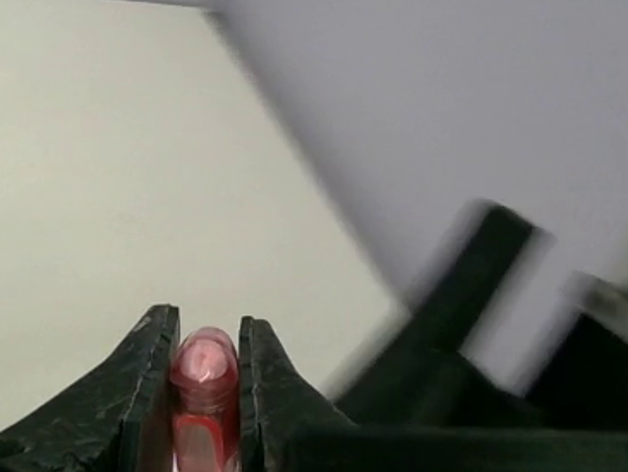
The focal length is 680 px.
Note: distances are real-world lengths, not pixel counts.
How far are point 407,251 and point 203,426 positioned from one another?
735mm

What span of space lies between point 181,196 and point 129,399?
57.3cm

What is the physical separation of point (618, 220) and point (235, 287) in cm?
37.7

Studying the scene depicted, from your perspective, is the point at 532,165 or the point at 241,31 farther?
the point at 241,31

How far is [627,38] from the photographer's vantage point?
2.157 feet

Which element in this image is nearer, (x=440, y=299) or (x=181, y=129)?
(x=440, y=299)

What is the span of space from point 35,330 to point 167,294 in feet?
0.41

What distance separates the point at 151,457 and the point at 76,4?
0.73 meters

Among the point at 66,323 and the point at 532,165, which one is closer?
the point at 66,323

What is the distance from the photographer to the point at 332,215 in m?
0.79

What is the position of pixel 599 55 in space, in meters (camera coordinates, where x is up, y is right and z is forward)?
(0.171, 0.269, 0.675)

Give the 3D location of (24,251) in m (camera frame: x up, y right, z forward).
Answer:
(-0.012, -0.227, 0.508)

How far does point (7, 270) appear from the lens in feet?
1.61

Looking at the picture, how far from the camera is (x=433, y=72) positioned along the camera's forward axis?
2.569 feet

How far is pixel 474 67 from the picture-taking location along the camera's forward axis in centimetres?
75.2

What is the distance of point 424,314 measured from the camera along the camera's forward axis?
0.703ft

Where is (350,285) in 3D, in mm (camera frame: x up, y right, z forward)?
(-54, 38, 735)

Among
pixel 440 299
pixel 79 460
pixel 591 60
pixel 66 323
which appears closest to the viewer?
pixel 79 460

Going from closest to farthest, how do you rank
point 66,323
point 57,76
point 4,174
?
point 66,323 → point 4,174 → point 57,76

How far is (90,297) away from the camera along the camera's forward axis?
0.52 m

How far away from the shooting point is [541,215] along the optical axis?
0.73 metres

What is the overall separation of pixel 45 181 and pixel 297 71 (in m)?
0.44

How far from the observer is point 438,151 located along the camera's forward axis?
79.5 centimetres
